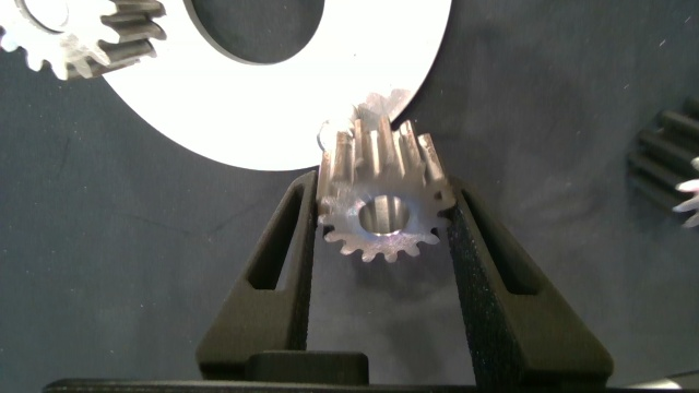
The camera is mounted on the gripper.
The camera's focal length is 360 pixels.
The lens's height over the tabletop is 14.8 cm.
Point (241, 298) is 9.4 cm above the tabletop.
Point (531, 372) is 10.8 cm above the tabletop.
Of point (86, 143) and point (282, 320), point (282, 320) is higher.
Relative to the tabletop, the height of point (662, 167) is 1.5 cm.
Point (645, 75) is 0.0 cm above the tabletop.
